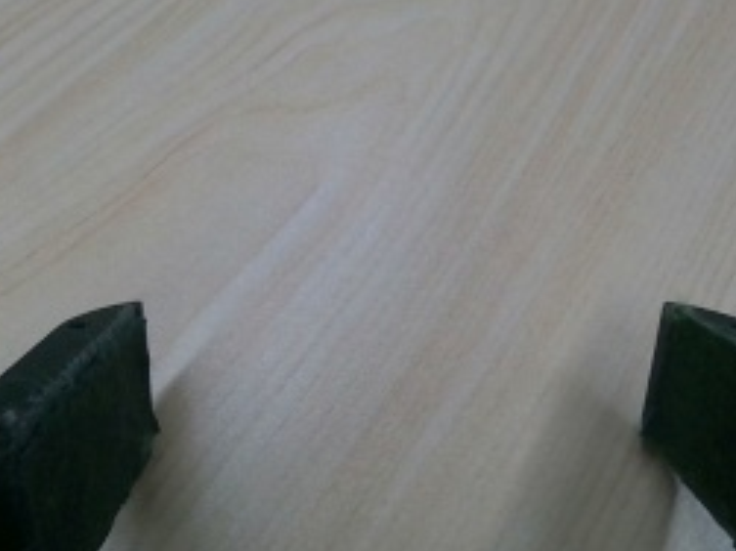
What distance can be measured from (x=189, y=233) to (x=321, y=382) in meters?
0.039

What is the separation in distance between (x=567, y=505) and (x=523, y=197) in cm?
5.8

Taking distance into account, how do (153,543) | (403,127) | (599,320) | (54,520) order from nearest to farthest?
(54,520), (153,543), (599,320), (403,127)

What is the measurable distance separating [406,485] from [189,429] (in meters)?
0.036

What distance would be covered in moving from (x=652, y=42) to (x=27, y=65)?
0.466 ft

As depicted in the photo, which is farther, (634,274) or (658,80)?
(658,80)

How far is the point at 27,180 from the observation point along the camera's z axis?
4.89 inches

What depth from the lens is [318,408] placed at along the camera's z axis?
0.104 metres

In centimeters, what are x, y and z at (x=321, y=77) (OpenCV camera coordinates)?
(-1.0, -4.3, 14.1)

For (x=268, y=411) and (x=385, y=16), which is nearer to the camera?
(x=268, y=411)

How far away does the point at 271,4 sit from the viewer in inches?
6.01

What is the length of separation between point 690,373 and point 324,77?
0.095m

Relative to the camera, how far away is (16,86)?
137 millimetres

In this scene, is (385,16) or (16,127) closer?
(16,127)

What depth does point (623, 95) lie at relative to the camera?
14.2 cm

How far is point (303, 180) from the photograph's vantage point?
12.7 centimetres

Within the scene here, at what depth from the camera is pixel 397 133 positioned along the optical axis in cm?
13.4

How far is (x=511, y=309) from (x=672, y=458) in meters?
0.035

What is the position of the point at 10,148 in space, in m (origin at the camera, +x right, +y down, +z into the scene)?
(-0.073, -0.026, 0.128)

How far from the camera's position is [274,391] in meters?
0.105

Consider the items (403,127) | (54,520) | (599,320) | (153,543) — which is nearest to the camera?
(54,520)

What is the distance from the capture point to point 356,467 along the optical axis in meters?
0.099

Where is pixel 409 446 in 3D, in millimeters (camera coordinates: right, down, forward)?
(6, 27, 101)
